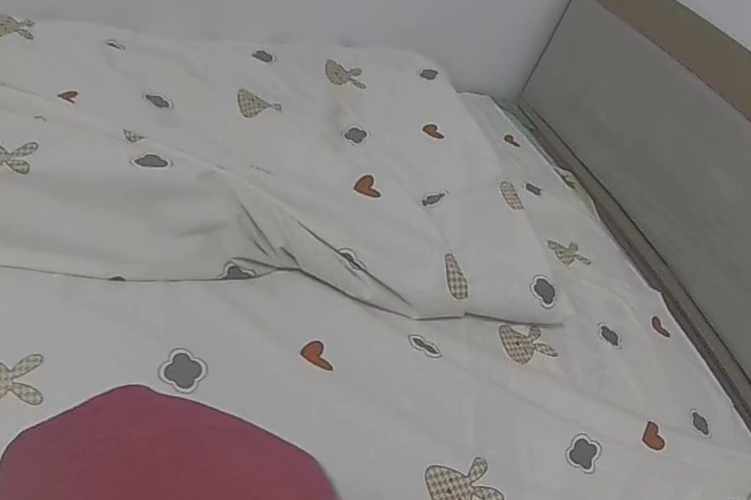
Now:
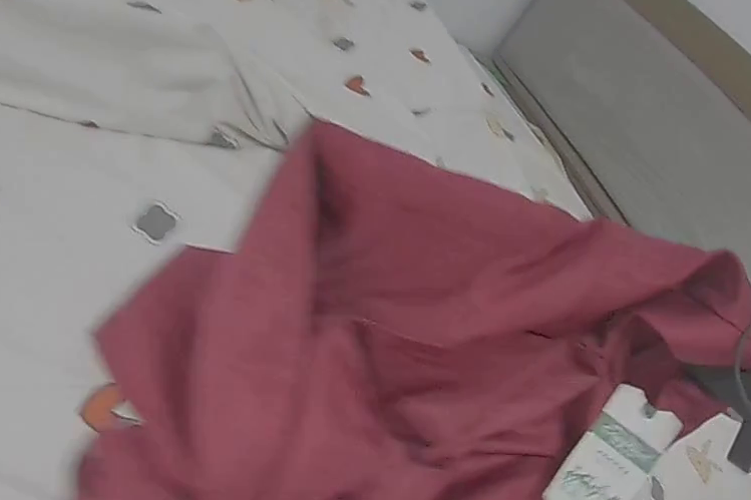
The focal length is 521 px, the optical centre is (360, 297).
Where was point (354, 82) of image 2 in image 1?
[364, 184]
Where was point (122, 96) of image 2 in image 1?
[143, 249]
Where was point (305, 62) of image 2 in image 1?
[313, 176]
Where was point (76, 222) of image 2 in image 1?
[114, 382]
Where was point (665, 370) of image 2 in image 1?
moved
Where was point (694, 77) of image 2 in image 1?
[716, 107]
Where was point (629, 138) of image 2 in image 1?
[658, 177]
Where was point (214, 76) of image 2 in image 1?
[222, 218]
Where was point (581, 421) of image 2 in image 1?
moved
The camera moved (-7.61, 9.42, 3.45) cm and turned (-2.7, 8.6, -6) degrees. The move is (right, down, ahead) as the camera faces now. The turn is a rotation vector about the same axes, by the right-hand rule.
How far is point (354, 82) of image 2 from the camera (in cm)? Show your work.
Same point in image 1: (364, 184)
Lens distortion: too large to triangulate
Estimated depth ~ 67.6 cm
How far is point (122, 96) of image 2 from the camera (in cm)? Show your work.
Same point in image 1: (143, 249)
Lens distortion: too large to triangulate
Estimated depth ~ 47.8 cm
